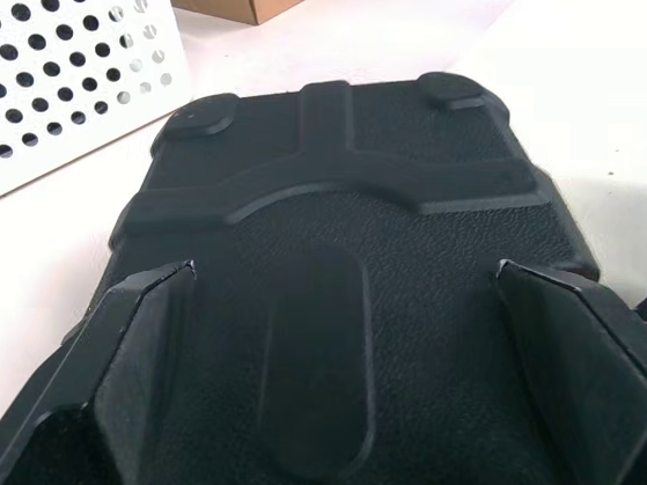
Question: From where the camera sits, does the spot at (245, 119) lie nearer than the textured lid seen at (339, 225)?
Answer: no

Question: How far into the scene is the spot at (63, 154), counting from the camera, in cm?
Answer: ~26 cm

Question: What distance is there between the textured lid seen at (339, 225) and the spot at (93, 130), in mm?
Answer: ~215 mm

